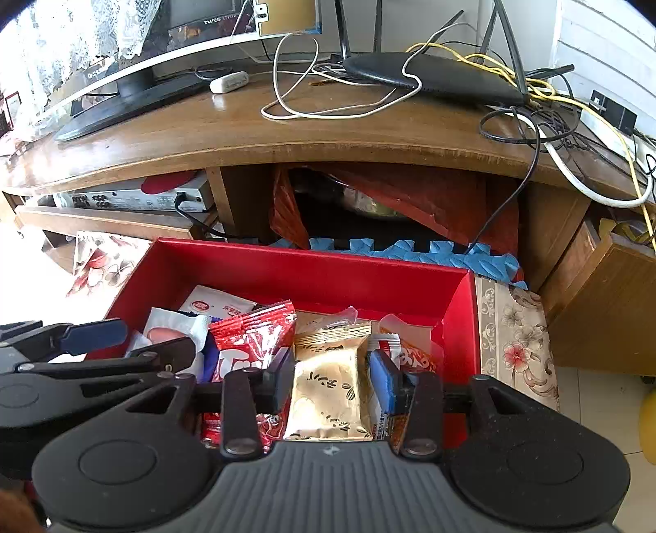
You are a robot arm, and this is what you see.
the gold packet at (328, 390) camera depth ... 15.7 centimeters
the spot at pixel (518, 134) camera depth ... 22.5 centimeters
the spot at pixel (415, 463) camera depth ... 5.1 centimeters
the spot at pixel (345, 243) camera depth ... 34.7 centimeters
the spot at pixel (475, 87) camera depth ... 26.5 centimeters
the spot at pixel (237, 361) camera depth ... 19.2 centimeters
